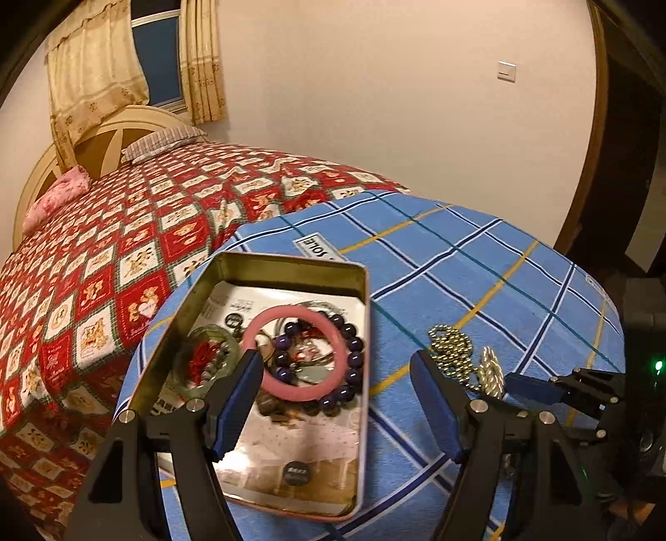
From the viewpoint of this photo, the white wall seen at x=375, y=104 is 47.8in away.
Comparing how far pixel x=295, y=346 and the red patterned quilt seen at x=124, y=250 are from the camera, the farther is the red patterned quilt seen at x=124, y=250.
In this image, the depth of the open pink tin seen at x=290, y=266 is roughly 9.4in.
